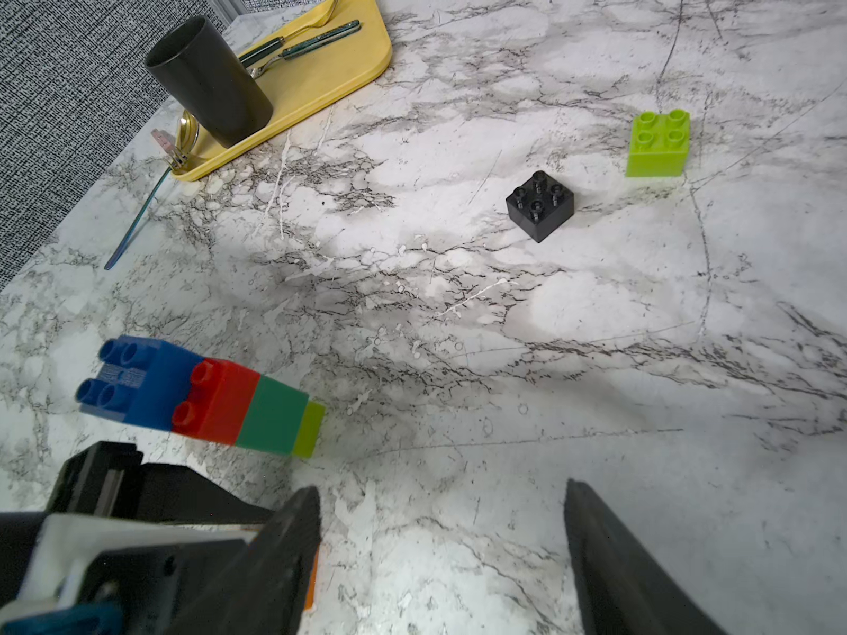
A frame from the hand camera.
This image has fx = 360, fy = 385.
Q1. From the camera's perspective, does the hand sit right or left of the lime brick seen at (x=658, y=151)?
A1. left

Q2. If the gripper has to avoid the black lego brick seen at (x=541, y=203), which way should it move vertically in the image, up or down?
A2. down

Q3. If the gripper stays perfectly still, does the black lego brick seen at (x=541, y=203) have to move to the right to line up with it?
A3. no

